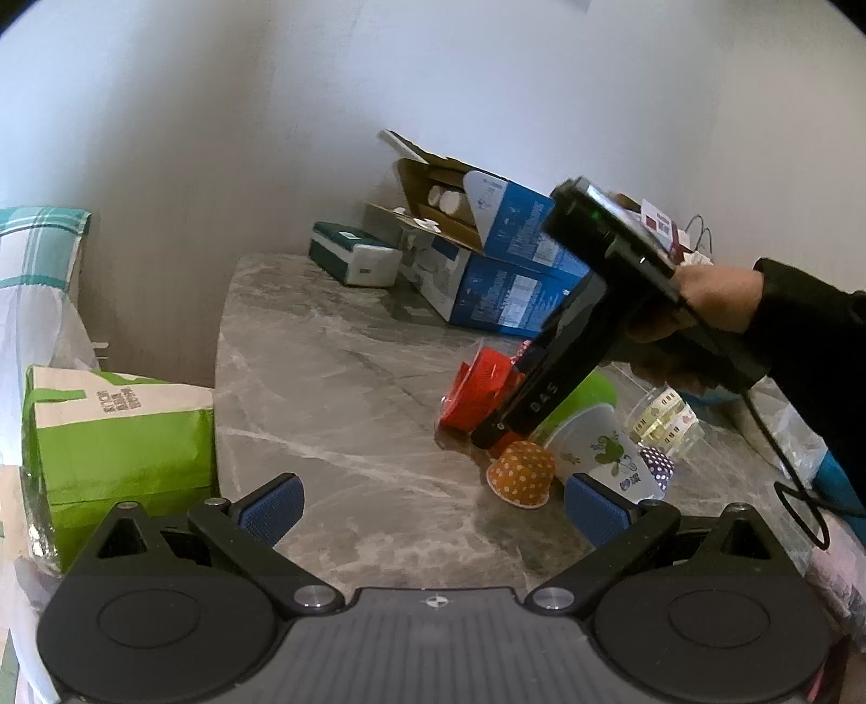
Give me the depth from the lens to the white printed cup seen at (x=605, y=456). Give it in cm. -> From the lens, the white printed cup seen at (x=605, y=456) is about 25.5 centimeters away.
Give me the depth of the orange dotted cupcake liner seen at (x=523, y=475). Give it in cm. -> From the lens, the orange dotted cupcake liner seen at (x=523, y=475) is about 26.1 centimeters away.
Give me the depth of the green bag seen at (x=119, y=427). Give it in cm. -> From the lens, the green bag seen at (x=119, y=427) is about 27.7 centimeters away.
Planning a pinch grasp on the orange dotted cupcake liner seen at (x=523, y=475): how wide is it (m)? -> A gripper closing on the orange dotted cupcake liner seen at (x=523, y=475) needs an opening of about 0.045 meters.
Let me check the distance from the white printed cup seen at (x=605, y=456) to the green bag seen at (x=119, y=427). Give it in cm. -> As the crow flies, the white printed cup seen at (x=605, y=456) to the green bag seen at (x=119, y=427) is 39.5 centimeters.
